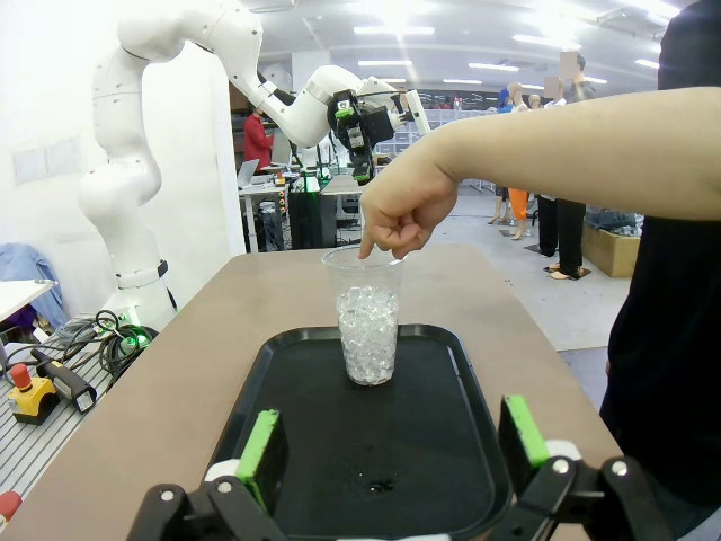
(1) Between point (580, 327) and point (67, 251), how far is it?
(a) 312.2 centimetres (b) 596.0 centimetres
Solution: a
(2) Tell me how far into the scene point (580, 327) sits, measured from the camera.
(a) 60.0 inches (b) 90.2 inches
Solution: b
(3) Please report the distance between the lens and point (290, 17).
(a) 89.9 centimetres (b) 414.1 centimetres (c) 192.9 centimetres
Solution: b
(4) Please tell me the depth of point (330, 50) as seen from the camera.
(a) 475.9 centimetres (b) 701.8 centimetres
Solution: a
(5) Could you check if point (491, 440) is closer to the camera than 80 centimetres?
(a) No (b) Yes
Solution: b
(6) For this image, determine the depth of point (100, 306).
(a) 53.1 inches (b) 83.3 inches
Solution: b
